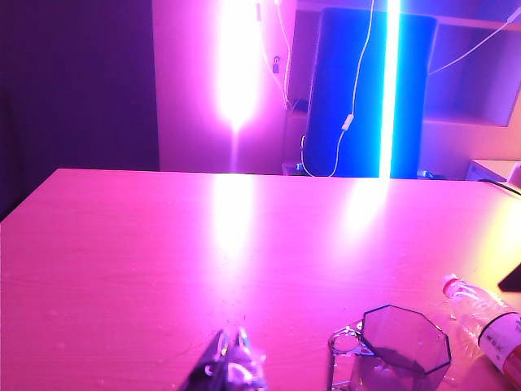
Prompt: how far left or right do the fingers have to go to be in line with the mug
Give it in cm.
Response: 12.7 right

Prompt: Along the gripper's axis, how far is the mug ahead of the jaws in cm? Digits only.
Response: 15.9

